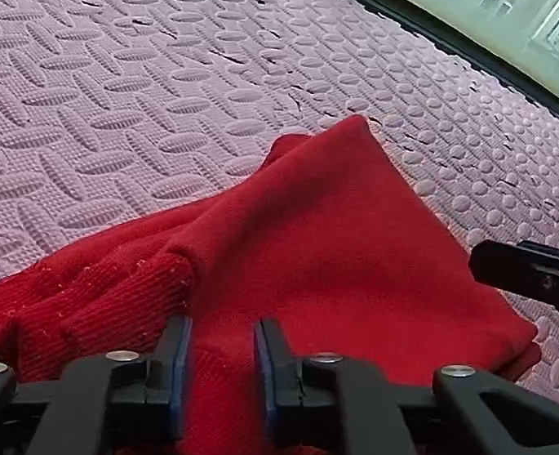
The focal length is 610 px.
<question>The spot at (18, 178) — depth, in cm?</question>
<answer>24.9</answer>
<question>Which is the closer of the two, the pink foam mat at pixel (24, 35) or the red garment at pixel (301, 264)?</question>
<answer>red garment</answer>
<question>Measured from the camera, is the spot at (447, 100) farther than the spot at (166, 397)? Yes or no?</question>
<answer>Yes</answer>
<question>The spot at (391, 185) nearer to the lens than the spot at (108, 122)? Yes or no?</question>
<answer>Yes</answer>
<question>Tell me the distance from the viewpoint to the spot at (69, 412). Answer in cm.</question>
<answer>8.0</answer>
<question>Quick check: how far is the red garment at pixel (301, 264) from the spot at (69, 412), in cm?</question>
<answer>11.8</answer>
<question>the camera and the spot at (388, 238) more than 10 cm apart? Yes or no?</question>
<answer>Yes</answer>
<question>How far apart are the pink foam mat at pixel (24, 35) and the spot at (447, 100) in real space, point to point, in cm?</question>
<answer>43.4</answer>
